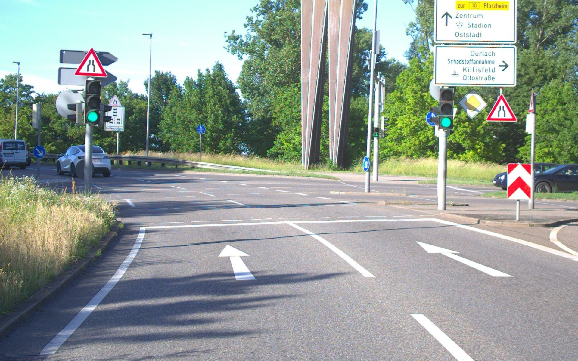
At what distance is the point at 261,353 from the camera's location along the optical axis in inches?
320

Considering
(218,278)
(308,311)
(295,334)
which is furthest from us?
(218,278)

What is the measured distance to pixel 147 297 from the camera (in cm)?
1139

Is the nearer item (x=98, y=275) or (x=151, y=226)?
(x=98, y=275)

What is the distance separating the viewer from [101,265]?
48.2ft

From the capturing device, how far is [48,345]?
8473 millimetres

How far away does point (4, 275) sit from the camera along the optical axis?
10311mm

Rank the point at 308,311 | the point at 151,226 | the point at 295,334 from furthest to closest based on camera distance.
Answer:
the point at 151,226 → the point at 308,311 → the point at 295,334

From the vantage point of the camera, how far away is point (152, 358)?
26.0 feet

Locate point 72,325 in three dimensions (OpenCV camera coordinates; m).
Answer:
(-1.98, 1.36, 9.51)

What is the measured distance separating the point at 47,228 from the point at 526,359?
766cm

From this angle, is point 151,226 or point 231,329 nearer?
point 231,329

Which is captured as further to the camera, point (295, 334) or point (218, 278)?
point (218, 278)

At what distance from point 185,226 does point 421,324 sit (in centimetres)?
1340

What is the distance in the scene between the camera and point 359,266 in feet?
46.9

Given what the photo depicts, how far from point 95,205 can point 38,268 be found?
8589 millimetres

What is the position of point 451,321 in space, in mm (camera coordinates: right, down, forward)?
(1556, 1360, 9749)

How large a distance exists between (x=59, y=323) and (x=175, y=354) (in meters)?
1.97

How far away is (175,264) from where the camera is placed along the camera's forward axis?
14.9 m

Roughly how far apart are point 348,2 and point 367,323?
198 ft

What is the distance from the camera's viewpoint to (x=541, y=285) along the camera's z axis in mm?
12439

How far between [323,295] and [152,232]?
9709mm

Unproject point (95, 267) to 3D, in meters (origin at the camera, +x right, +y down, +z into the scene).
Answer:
(-2.67, 1.26, 14.36)
